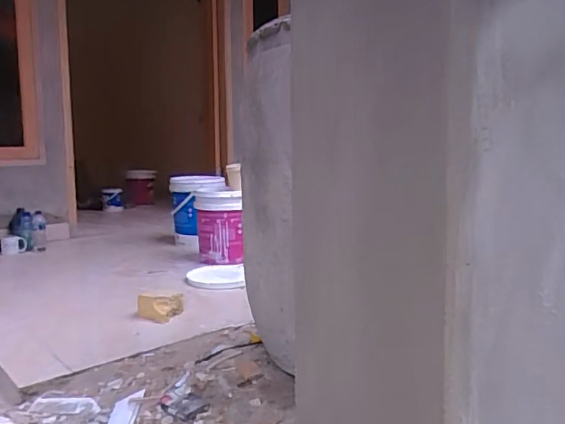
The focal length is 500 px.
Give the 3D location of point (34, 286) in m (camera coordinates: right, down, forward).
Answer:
(-0.988, 0.299, 1.989)

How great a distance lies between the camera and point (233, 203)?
210.4 centimetres

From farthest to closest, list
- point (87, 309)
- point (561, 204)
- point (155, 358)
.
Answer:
1. point (87, 309)
2. point (155, 358)
3. point (561, 204)

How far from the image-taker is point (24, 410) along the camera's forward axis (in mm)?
1062

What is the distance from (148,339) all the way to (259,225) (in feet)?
1.925

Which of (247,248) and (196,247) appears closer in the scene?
(247,248)

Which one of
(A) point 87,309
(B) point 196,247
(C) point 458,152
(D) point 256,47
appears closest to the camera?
(C) point 458,152

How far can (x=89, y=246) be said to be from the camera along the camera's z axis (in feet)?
8.407

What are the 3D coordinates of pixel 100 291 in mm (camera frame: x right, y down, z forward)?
(-683, 297, 1868)

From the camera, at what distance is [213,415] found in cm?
98.0

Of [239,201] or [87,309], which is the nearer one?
[87,309]

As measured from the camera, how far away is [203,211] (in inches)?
83.69

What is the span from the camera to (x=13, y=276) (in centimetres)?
212.2

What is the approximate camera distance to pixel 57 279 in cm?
207.4

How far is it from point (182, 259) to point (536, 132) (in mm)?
2169

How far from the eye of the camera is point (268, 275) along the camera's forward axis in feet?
3.374

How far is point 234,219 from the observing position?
2109 mm

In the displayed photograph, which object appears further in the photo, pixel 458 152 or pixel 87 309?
pixel 87 309

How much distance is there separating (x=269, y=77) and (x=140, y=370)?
76.0cm

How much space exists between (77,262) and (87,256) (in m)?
0.095

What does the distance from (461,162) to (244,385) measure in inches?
36.99

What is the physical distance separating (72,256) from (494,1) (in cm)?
245.9

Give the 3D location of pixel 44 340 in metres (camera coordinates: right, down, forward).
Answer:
(-0.672, 0.364, 1.409)
